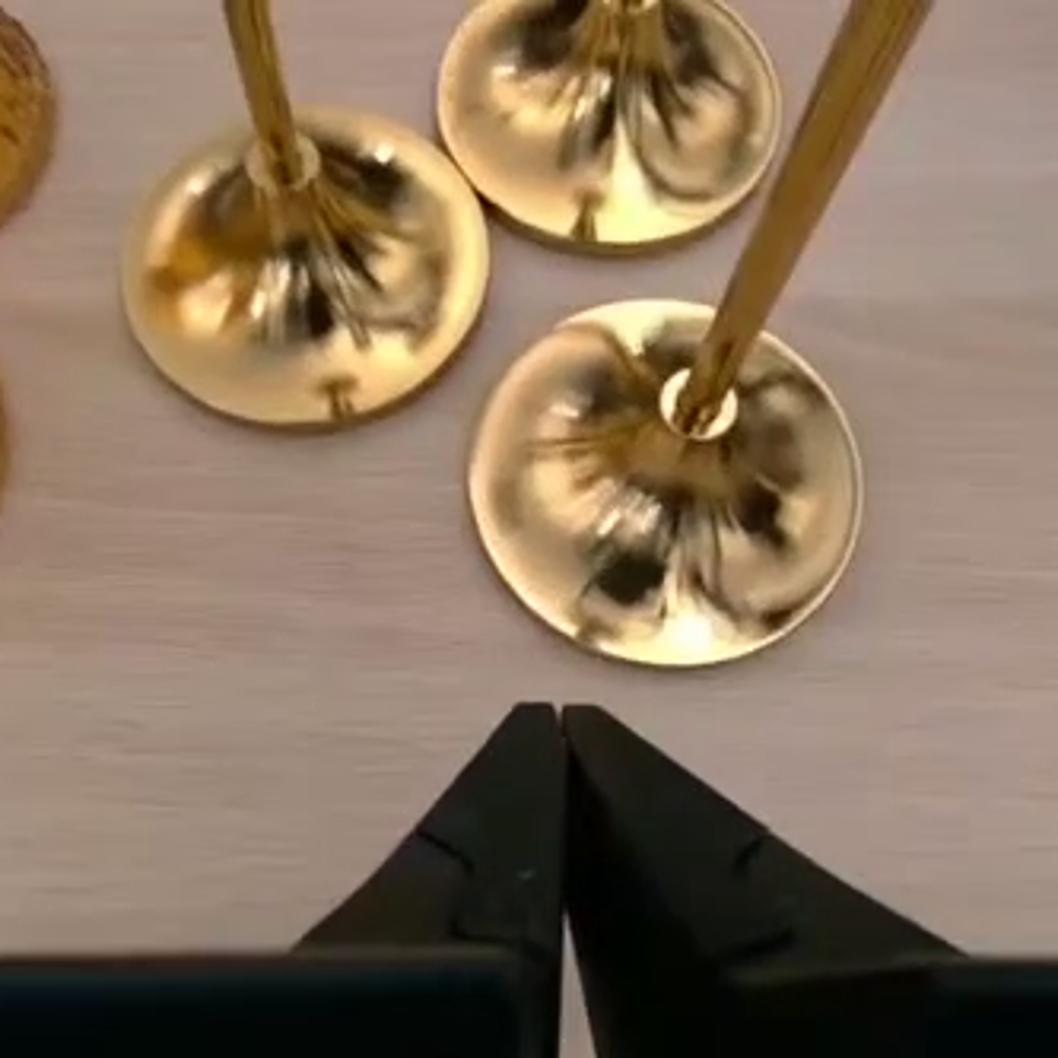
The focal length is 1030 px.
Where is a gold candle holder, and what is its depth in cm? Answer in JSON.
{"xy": [605, 93], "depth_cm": 18.9}
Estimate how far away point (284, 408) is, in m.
0.180
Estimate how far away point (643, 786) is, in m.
0.083
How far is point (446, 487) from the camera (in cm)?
18.0
